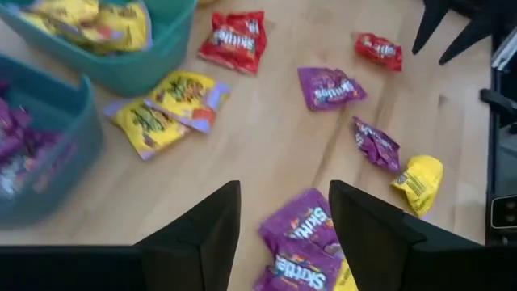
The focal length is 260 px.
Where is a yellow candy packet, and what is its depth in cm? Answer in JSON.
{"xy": [418, 181], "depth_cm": 31.2}
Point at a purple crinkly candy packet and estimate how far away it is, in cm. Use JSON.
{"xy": [300, 222], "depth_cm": 27.7}
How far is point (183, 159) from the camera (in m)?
0.29
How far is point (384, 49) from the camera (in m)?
0.41
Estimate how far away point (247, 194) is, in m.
0.29
